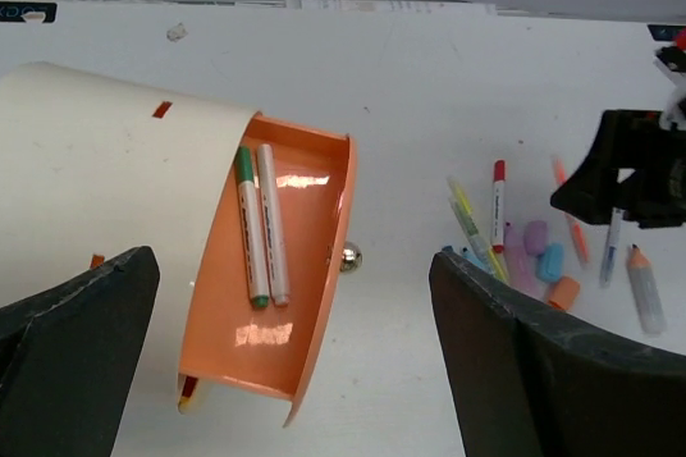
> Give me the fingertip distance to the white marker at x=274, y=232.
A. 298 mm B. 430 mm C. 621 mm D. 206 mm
D
